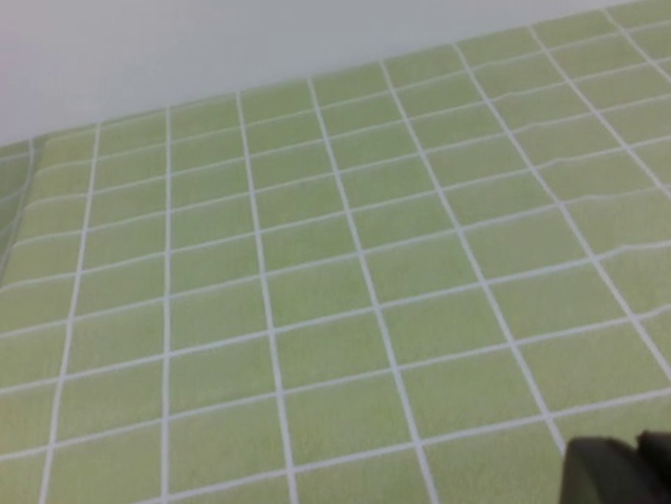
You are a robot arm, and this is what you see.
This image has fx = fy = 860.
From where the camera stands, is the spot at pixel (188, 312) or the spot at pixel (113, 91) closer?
the spot at pixel (188, 312)
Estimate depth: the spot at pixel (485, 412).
12 inches
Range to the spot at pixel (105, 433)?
13 inches
